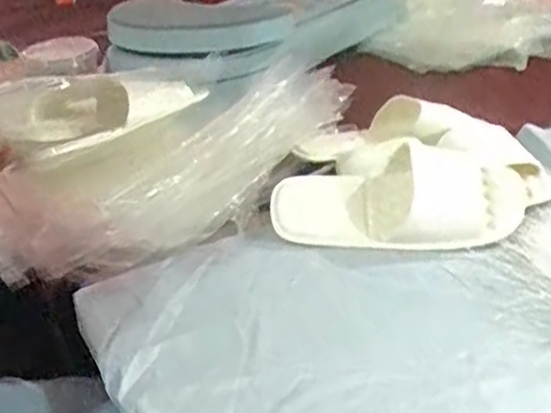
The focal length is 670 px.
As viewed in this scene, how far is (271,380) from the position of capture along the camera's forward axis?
1.696 ft

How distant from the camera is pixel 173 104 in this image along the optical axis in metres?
0.781

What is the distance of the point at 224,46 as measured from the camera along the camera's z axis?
3.096 ft

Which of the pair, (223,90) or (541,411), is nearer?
(541,411)

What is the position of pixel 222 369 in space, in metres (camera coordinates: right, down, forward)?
(-0.043, 0.132, 0.537)

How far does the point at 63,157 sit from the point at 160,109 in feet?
0.401

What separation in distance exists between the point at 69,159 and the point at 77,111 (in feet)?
0.707

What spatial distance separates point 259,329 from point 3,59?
35.85 inches

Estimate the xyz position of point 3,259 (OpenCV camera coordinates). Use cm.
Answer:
(-30.7, 5.9, 74.4)

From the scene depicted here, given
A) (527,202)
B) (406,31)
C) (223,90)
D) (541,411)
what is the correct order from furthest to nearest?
(406,31)
(223,90)
(527,202)
(541,411)

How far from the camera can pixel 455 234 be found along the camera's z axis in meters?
0.665

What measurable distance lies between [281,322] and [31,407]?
240 mm

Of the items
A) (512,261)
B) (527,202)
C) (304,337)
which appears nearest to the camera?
(304,337)

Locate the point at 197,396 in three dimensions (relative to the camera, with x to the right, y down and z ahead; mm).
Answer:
(-61, 149, 520)

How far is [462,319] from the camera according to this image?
22.40 inches

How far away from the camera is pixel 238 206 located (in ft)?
2.383

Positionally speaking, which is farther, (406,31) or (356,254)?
(406,31)

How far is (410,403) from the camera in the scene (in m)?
0.493

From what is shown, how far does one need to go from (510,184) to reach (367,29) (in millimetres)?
732

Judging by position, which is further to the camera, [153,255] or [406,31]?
[406,31]

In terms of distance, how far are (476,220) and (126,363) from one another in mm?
363

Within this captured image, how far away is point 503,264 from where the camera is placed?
24.86 inches

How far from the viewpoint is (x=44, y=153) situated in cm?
70.2
